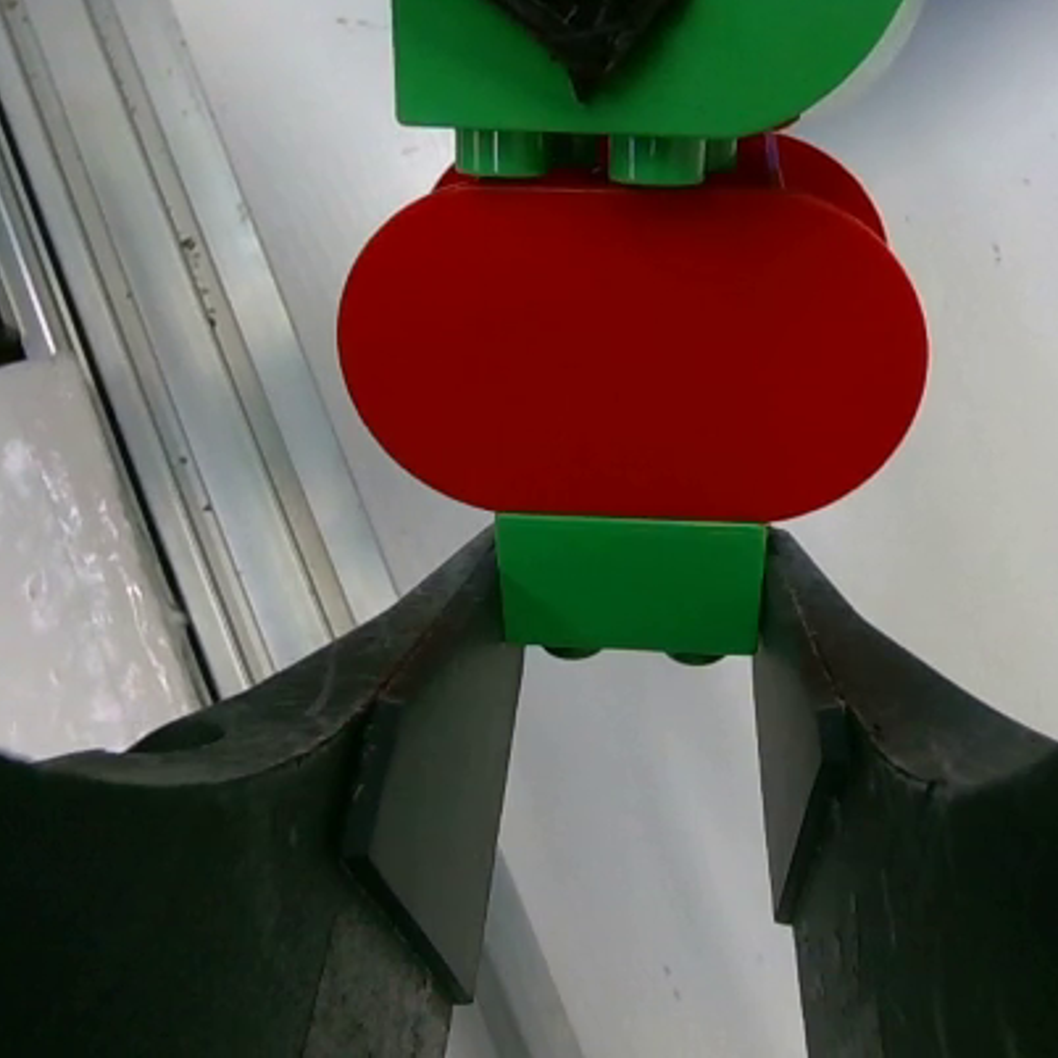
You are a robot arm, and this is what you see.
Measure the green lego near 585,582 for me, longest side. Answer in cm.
3
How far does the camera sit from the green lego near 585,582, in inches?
5
